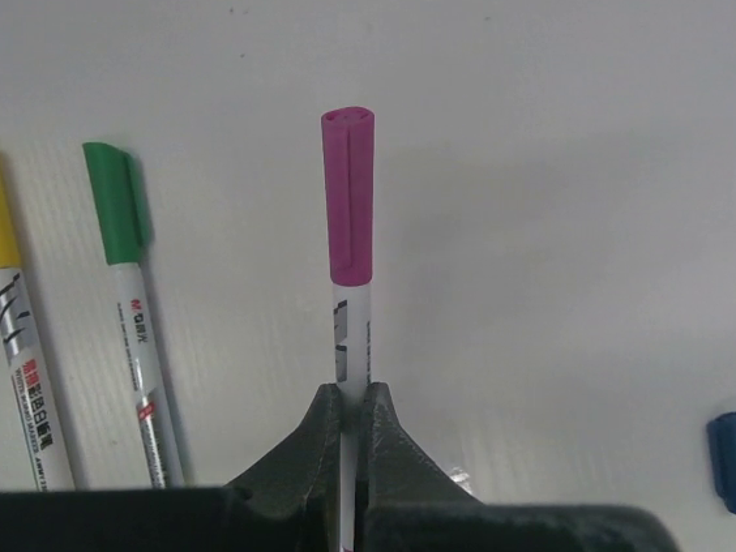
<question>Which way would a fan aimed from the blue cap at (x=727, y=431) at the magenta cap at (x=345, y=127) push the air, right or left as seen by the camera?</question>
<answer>left</answer>
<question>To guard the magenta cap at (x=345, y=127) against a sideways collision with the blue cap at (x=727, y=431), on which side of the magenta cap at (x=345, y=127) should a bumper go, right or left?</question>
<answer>right</answer>
